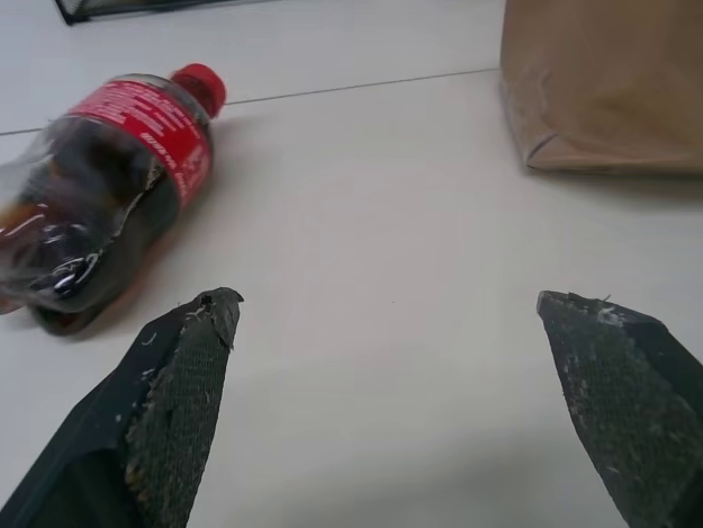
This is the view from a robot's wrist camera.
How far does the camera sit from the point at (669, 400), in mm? The camera is 62 mm from the point at (669, 400).
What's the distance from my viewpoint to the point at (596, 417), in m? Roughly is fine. I'd say 0.08 m.
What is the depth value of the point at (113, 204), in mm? About 175 mm from the camera.
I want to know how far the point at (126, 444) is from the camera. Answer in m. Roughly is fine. 0.06 m or so.
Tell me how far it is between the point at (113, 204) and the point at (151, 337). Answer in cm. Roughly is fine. I get 12 cm.
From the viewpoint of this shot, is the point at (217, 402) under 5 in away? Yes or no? yes
